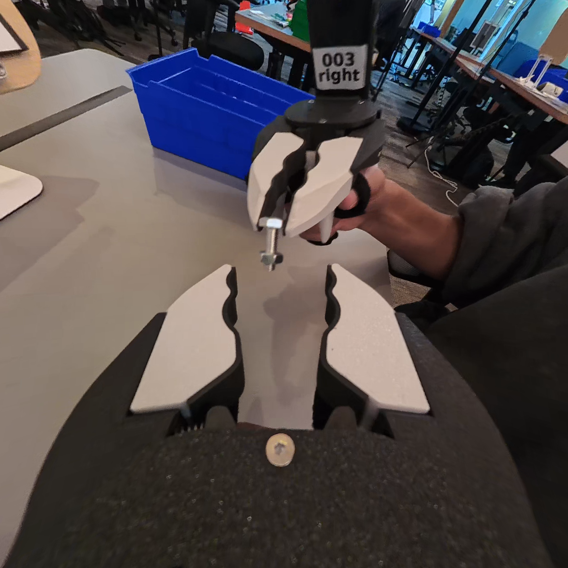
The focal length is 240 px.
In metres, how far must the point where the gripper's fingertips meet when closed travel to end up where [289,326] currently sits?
0.15

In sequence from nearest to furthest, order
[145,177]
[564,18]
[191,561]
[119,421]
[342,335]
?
[191,561]
[119,421]
[342,335]
[145,177]
[564,18]

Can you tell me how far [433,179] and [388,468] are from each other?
3.09 metres

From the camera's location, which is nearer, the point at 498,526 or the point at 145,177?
the point at 498,526

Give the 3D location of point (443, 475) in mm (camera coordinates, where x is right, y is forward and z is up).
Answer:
(31, 46, -37)

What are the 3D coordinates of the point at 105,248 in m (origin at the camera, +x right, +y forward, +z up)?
(-0.209, 0.278, 0.041)

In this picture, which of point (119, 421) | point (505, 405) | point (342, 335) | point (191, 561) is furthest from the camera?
point (505, 405)

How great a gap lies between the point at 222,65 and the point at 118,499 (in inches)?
24.73

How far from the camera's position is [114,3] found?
2.61 meters

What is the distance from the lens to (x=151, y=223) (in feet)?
1.04

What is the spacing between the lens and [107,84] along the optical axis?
0.50 m

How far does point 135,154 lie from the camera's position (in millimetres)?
391

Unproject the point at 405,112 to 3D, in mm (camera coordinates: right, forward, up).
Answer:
(1858, 3646, 2628)

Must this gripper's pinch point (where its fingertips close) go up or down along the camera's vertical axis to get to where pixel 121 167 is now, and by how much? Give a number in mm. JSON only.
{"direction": "up", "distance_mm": 170}

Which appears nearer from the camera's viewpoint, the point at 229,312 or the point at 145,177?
the point at 229,312

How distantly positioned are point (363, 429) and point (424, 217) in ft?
1.05

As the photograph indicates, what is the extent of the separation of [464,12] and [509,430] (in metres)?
6.77

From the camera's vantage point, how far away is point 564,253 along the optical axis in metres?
0.27

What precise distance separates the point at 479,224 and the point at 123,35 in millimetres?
3987

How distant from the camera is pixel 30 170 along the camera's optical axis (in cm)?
31.6

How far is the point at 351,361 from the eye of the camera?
72mm

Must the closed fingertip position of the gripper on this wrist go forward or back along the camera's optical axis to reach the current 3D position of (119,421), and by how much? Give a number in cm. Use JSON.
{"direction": "back", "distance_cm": 8.6}

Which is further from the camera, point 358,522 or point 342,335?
point 342,335

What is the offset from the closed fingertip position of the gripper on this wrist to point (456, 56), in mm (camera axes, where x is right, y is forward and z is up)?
(1906, 2483, 2502)

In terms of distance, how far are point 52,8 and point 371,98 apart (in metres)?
3.52

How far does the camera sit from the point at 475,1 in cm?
397.2

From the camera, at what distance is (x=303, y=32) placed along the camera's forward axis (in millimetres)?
1265
